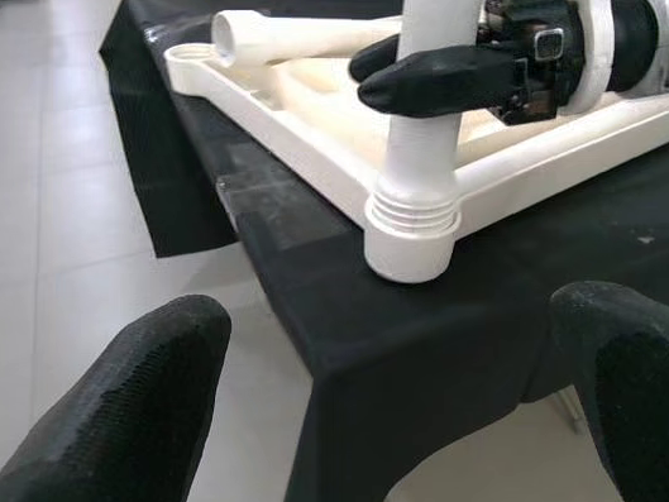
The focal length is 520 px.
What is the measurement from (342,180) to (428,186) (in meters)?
0.084

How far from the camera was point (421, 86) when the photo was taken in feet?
0.734

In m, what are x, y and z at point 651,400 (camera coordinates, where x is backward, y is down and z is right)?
(-0.070, 0.021, 0.045)

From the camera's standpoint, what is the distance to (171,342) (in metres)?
0.080

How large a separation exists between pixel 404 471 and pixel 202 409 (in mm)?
267

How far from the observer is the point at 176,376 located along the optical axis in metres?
0.079

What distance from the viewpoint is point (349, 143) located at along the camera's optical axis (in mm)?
384

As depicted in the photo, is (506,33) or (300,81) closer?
(506,33)

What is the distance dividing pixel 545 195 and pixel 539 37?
0.159 meters

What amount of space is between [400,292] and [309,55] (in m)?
0.295

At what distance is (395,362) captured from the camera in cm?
27.4

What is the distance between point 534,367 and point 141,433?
309mm

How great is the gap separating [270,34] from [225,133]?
10.3cm

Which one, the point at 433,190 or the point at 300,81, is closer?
the point at 433,190

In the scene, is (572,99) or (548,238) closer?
(572,99)

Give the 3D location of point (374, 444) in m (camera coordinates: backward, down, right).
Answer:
(-0.294, 0.111, 0.024)

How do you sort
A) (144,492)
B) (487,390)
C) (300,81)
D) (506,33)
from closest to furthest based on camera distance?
1. (144,492)
2. (506,33)
3. (487,390)
4. (300,81)

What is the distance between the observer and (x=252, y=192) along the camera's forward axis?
0.382 metres

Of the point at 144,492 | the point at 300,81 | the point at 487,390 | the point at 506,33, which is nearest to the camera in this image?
the point at 144,492

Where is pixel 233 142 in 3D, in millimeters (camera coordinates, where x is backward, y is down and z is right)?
(-445, -93, -85)

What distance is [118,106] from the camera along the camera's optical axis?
3.029ft

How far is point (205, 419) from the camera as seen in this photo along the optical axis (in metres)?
0.087

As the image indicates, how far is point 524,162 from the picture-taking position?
337mm
